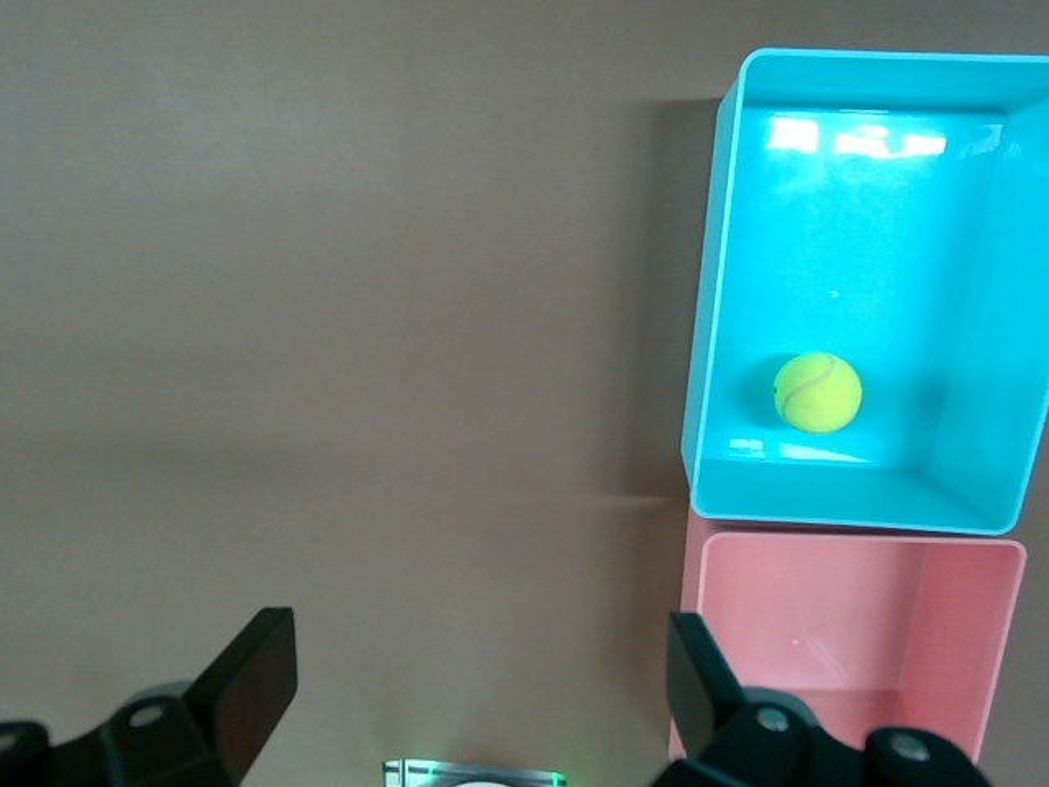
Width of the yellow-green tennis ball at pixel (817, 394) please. 2.6 inches
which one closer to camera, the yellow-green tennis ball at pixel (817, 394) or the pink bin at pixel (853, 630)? the yellow-green tennis ball
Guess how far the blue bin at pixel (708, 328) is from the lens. 17.9 inches
